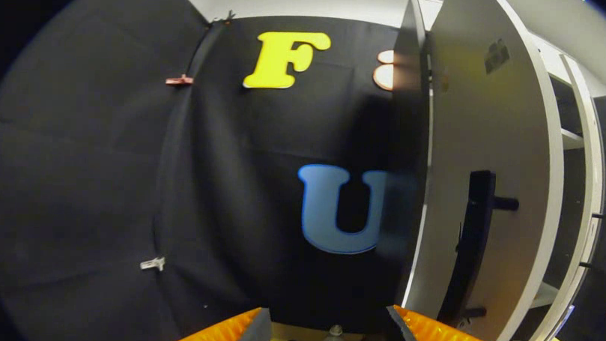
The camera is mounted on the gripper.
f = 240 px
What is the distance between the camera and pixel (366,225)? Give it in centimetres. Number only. 68.4
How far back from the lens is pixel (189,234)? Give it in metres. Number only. 0.733
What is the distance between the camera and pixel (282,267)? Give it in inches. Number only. 27.7
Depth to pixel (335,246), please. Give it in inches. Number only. 27.2
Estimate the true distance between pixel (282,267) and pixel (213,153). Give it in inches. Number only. 18.8
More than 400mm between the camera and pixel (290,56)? Yes.
